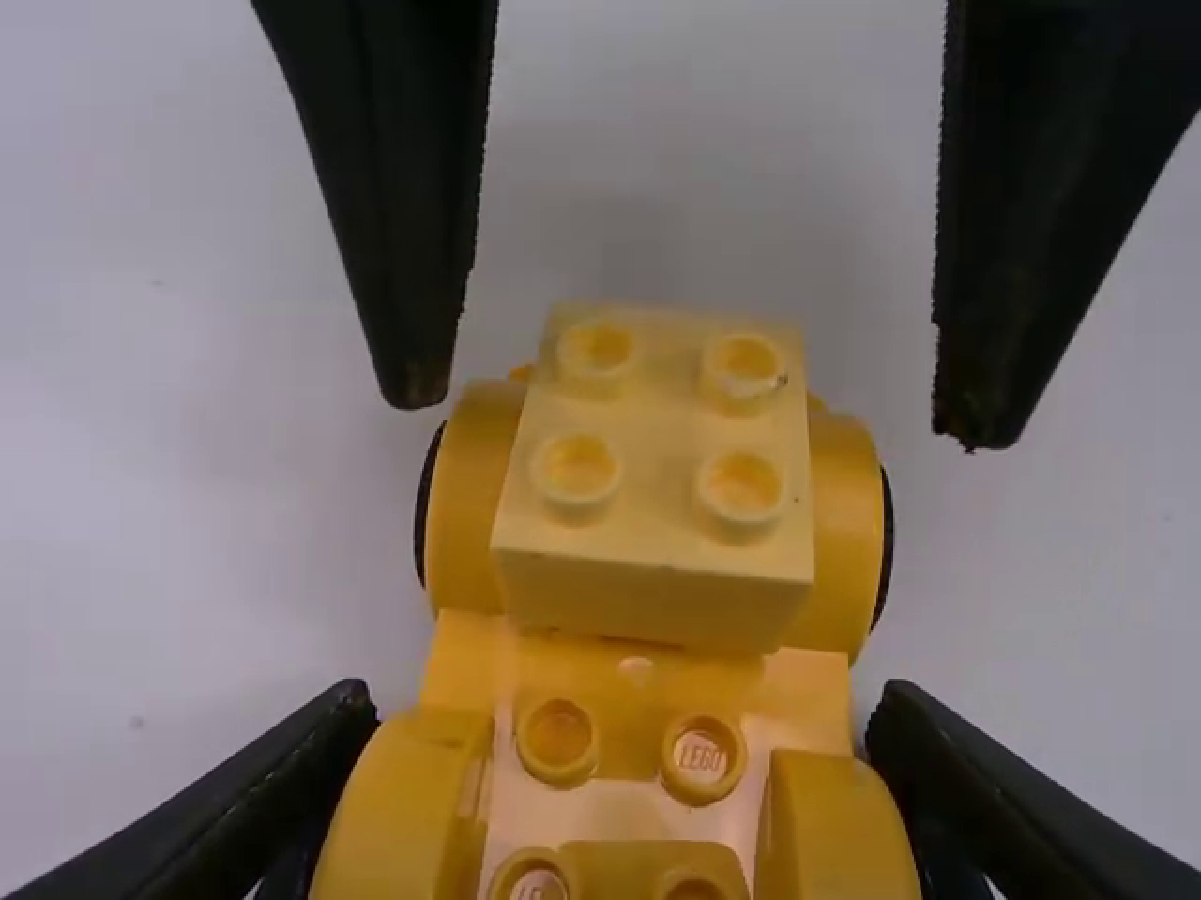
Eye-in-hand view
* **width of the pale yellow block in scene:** 0.032 m.
